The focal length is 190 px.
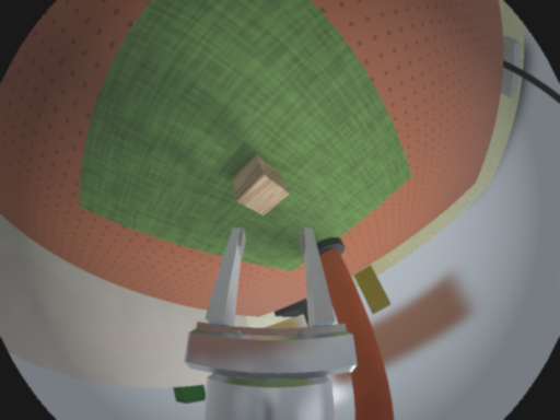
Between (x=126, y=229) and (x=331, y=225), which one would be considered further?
(x=331, y=225)

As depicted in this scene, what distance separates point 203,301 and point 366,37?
0.63 meters

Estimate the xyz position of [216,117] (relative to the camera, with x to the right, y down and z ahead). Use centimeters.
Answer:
(-6.1, -8.8, 16.0)

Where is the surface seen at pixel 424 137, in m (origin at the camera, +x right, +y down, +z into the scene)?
(0.253, -0.127, 0.249)

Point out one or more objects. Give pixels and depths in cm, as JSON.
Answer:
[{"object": "block", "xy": [259, 186], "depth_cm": 18.4}]

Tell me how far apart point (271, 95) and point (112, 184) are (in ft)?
0.68

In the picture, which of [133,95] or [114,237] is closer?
[133,95]

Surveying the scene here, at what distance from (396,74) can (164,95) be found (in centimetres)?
25.7

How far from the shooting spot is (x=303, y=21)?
10.9 centimetres

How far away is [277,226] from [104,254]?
0.33 m

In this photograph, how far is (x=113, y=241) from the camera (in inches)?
8.82

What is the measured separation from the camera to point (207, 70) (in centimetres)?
12.5

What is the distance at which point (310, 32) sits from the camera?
0.12 m

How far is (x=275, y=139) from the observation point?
0.640 ft

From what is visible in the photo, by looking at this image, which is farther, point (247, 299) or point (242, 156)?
point (247, 299)

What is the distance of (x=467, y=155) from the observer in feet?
1.09

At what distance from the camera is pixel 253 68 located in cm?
13.5

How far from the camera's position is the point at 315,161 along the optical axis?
0.758 feet
